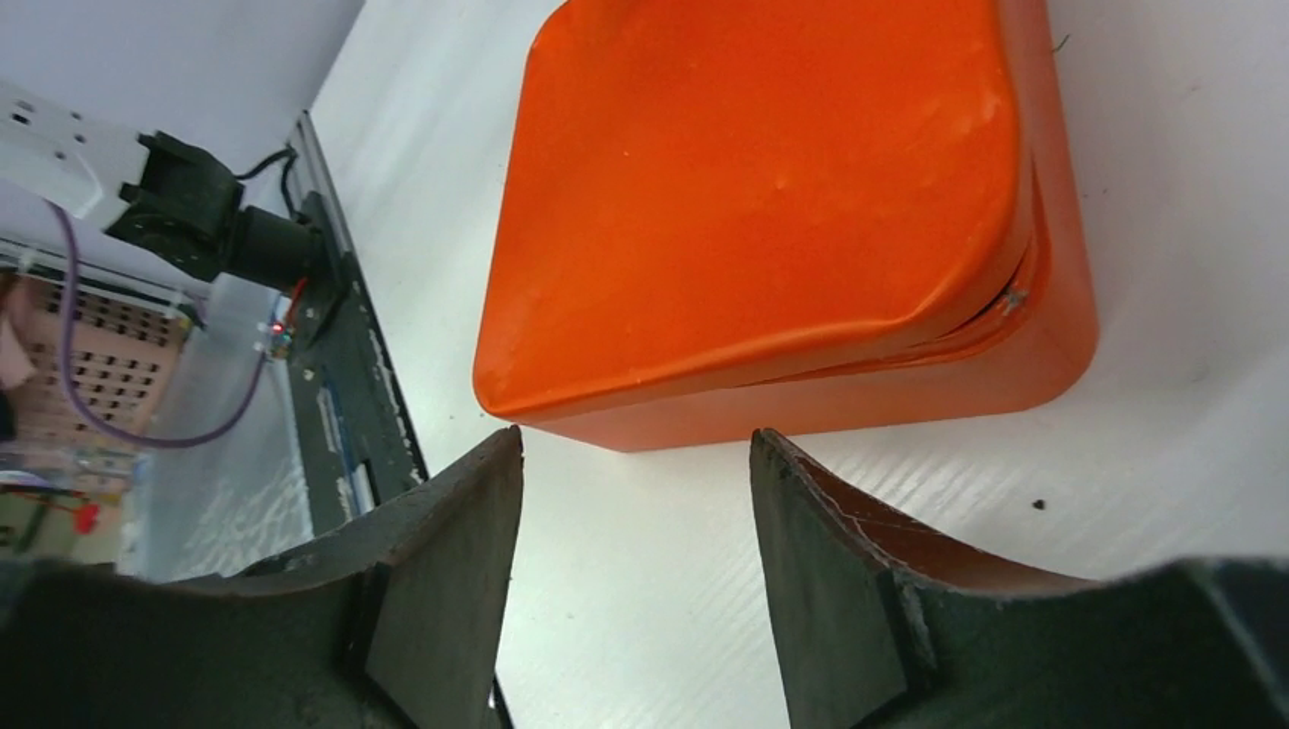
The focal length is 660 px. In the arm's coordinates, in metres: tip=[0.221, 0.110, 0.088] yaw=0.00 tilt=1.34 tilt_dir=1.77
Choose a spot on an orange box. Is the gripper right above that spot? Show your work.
Orange box: at (789, 258)
Going straight down, the gripper lands at: (808, 492)
Gap right in the image ≈ 0.035 m (measured parallel to the ground, though from here the point appears left of the landing spot)
Gap up in the image ≈ 0.040 m
Image right, in the arm's axes = (cos(yaw), sin(yaw)) = (cos(0.00), sin(0.00)) = (1.000, 0.000)
Image up, in the arm's axes = (-sin(yaw), cos(yaw)) = (0.000, 1.000)
Move = gap right × image right + gap up × image up = 0.035 × (1.000, 0.000) + 0.040 × (0.000, 1.000) = (0.035, 0.040) m
Goal = tip + move = (0.221, 0.110) + (0.035, 0.040) = (0.256, 0.150) m
Distance to move = √(0.035² + 0.040²) = 0.053 m
Lined up (within 0.02 m)? 0.053 ≥ 0.02, so no
